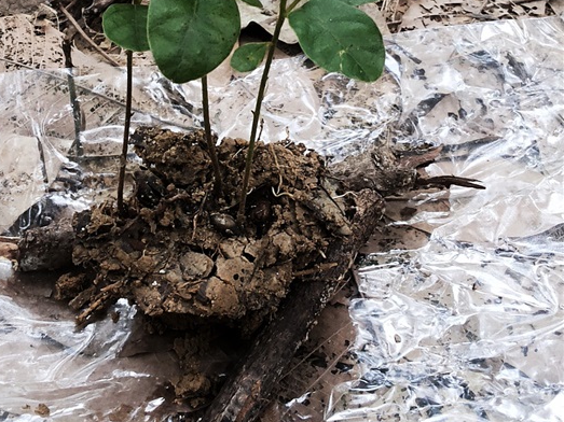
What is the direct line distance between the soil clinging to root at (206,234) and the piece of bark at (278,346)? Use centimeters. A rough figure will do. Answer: 5 cm
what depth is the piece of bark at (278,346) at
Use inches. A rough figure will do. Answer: 17 in
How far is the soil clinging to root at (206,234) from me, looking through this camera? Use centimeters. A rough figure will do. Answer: 42 cm
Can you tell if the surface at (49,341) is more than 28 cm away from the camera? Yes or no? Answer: yes
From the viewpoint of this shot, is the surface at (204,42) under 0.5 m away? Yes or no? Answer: yes
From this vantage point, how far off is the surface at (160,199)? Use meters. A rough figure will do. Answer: 0.44 m
